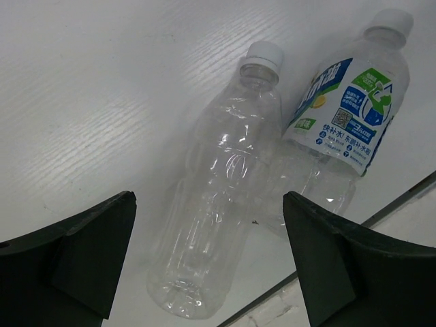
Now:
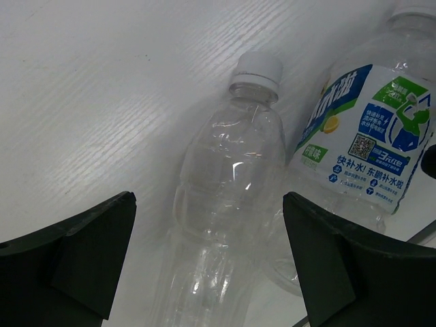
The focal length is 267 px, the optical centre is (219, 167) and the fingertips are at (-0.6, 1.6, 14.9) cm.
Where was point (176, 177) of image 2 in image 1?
[189, 140]
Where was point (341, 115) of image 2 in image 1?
[328, 94]
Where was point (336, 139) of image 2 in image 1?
[323, 112]
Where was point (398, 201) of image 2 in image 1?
[366, 166]
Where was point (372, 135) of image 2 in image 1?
[350, 110]
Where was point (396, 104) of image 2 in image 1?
[368, 88]
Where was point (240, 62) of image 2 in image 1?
[251, 48]
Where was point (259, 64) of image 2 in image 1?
[265, 50]
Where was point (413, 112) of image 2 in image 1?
[379, 96]
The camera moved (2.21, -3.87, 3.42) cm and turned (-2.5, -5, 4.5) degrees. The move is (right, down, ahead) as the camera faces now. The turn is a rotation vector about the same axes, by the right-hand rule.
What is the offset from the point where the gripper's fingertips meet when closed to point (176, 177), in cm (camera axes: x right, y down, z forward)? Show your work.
Match in image 1: (189, 140)
Lens distortion: small
Corrected for the turn = (189, 140) rotated by (2.5, 5, -4.5) degrees = (210, 130)
Disparity in y = 130 - 177 = -47 px
Pixels from centre = 130 - 167 = -37 px
Depth = (focal length · move down - pixels from centre · move ahead) / disparity = (267 · (-3.87) - (-37) · 3.42) / (-47) = (-1033.29 - (-126.54)) / (-47) = -906.75 / (-47) = 19.3 cm
Right of the camera = (x - centre x) · depth / focal length = (176 - 219) · 19.3 / 267 = -3.1 cm
Down from the camera = (y - centre y) · depth / focal length = (177 - 167) · 19.3 / 267 = 0.7 cm
From the fingertips = (right, down, depth) - fingertips = (-3.1, 0.7, 19.3) - (-0.6, 1.6, 14.9) = (-2.5, -0.9, 4.4) cm
If I closed now, would that point be between the fingertips? no
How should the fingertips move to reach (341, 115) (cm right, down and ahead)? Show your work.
Match in image 1: (328, 94)
Lens distortion: small
Corrected for the turn = (328, 94) rotated by (2.5, 5, -4.5) degrees = (351, 68)
Disparity in y = 68 - 115 = -47 px
Pixels from centre = 68 - 167 = -99 px
Depth = (focal length · move down - pixels from centre · move ahead) / disparity = (267 · (-3.87) - (-99) · 3.42) / (-47) = (-1033.29 - (-338.58)) / (-47) = -694.71 / (-47) = 14.8 cm
Right of the camera = (x - centre x) · depth / focal length = (341 - 219) · 14.8 / 267 = 6.8 cm
Down from the camera = (y - centre y) · depth / focal length = (115 - 167) · 14.8 / 267 = -2.9 cm
From the fingertips = (right, down, depth) - fingertips = (6.8, -2.9, 14.8) - (-0.6, 1.6, 14.9) = (7.4, -4.5, -0.1) cm
If I closed now, would that point be between the fingertips? no
